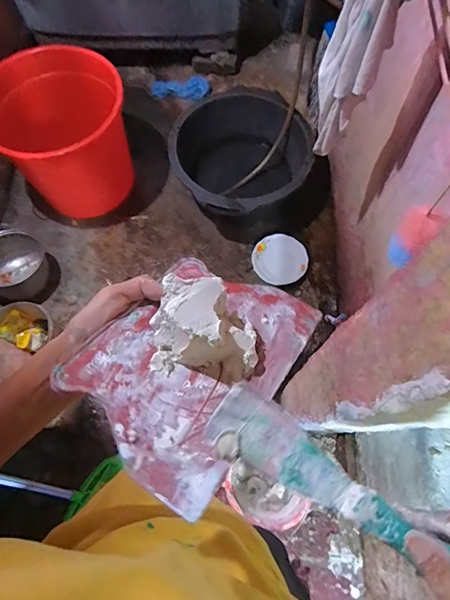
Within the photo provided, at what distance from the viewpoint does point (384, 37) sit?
2.311 feet

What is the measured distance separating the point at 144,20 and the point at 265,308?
1.95 metres

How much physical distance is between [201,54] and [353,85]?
135.6 cm

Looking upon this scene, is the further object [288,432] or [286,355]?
[286,355]

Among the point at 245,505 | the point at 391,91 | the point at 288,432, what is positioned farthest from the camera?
the point at 245,505

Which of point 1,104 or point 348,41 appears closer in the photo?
point 348,41

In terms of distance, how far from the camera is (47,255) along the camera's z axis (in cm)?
145.9

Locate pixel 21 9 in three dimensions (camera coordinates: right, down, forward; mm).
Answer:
(-870, -1239, 1712)

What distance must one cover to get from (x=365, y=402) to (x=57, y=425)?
1.04 m

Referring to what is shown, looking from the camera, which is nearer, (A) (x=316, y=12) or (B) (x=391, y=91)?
(B) (x=391, y=91)

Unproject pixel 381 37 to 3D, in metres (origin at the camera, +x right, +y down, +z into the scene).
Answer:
(0.276, -0.461, 0.706)

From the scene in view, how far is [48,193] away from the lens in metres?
1.69

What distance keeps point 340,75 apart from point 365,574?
1.31 metres

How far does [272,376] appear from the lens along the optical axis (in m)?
0.32

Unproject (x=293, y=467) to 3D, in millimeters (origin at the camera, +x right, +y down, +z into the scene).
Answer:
(46, 112, 269)

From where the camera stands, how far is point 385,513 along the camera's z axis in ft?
0.82

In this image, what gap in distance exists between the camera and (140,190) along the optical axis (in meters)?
2.24

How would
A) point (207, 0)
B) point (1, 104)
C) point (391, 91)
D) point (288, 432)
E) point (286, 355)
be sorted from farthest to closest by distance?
point (207, 0) → point (1, 104) → point (391, 91) → point (286, 355) → point (288, 432)

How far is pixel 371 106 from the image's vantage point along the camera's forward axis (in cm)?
120.9

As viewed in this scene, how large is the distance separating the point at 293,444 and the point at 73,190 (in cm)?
167.2

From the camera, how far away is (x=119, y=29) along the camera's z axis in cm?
182.9

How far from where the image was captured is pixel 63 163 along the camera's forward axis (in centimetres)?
158.9

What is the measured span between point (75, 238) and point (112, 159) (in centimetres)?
39.4
